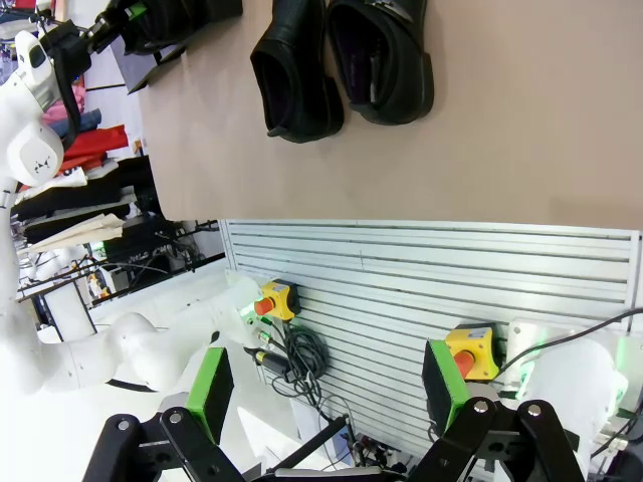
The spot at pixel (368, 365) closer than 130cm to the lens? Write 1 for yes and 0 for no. 1
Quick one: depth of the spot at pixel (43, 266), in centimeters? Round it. 231cm
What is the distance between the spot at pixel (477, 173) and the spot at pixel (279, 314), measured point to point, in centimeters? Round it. 61cm
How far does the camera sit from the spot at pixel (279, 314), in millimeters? 861mm
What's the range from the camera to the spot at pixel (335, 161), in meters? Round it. 0.49m
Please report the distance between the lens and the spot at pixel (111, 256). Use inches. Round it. 102in
